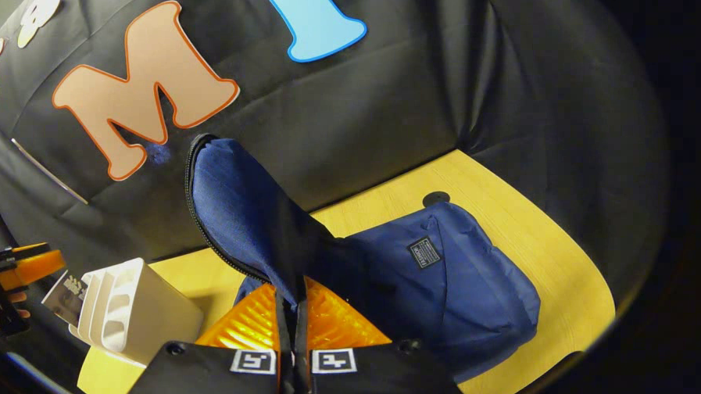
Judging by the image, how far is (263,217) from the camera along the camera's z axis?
0.12 m

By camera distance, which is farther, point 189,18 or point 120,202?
point 120,202

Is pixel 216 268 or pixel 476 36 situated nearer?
pixel 476 36

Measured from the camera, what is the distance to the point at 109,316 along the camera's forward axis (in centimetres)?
23.0

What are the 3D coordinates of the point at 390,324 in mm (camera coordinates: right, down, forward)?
(54, 164, 251)

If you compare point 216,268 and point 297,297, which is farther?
point 216,268

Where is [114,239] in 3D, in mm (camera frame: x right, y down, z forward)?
(-677, 171, 480)

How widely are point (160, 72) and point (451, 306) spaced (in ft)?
2.01

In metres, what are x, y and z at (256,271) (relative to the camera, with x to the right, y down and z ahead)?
(-0.048, 0.046, 0.121)

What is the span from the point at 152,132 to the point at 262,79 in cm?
25.8

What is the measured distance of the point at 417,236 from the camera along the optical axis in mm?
343

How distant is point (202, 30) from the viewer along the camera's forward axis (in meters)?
0.28

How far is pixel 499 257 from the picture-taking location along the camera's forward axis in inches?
10.29

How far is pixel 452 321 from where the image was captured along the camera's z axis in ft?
0.77

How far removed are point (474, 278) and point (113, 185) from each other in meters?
0.74

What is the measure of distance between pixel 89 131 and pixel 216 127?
12.57 inches

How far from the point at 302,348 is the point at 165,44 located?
52.1 centimetres

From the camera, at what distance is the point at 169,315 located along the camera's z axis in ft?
1.02

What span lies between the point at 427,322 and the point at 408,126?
0.44 metres

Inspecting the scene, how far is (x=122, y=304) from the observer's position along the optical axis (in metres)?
0.27

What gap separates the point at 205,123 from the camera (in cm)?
39.6

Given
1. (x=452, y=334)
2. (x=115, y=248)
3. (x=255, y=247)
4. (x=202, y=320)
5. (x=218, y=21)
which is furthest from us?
(x=115, y=248)

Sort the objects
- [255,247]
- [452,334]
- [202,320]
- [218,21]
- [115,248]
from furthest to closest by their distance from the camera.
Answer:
[115,248]
[202,320]
[218,21]
[452,334]
[255,247]
